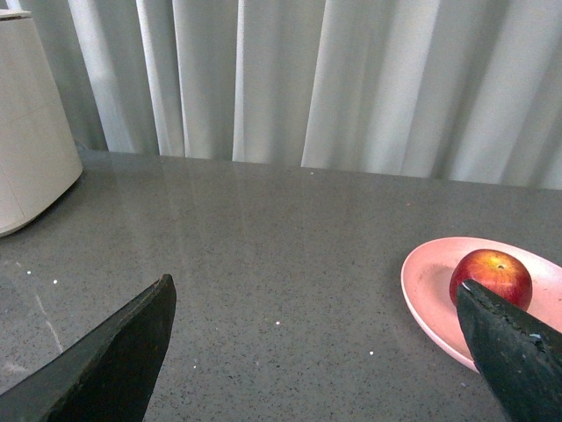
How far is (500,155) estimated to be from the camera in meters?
0.67

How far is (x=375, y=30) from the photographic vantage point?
0.61 metres

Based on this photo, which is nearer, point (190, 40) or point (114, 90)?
point (190, 40)

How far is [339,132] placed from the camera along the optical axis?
0.71 metres

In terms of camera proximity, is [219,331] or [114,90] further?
[114,90]

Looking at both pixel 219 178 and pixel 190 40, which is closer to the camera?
pixel 190 40

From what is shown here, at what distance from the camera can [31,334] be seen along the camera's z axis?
38.2 cm

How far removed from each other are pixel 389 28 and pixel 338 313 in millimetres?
494

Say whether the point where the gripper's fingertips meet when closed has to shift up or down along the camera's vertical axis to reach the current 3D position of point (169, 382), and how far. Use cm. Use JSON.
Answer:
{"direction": "down", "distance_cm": 13.8}

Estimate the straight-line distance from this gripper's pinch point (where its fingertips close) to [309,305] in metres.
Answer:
0.33

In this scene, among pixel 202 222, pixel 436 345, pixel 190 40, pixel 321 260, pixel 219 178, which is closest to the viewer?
pixel 436 345

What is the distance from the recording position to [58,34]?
2.305ft

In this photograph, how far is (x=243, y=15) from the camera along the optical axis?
22.87 inches

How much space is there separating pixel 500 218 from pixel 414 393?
392 millimetres

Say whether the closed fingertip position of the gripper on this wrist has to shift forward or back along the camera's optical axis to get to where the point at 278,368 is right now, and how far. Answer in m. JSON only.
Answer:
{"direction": "forward", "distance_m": 0.245}

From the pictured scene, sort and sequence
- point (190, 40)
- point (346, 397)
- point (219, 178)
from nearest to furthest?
point (346, 397) < point (190, 40) < point (219, 178)

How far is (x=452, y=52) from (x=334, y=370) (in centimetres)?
55.1

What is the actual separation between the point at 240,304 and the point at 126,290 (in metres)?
0.15

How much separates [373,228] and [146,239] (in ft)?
1.17

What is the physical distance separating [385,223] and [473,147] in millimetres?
274

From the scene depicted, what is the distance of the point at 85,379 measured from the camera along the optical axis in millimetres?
63

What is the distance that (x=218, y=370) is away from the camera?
34.5cm

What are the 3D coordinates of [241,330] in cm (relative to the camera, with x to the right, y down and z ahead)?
(-4.4, 12.6, 38.8)

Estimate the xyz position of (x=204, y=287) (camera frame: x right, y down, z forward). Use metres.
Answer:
(-0.097, 0.091, 0.445)

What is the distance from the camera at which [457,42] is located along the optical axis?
0.58m

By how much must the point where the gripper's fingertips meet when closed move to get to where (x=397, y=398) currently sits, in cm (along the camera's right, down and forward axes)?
(9.9, 14.7, 21.9)

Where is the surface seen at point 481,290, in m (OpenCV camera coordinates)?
(0.053, 0.019, 0.091)
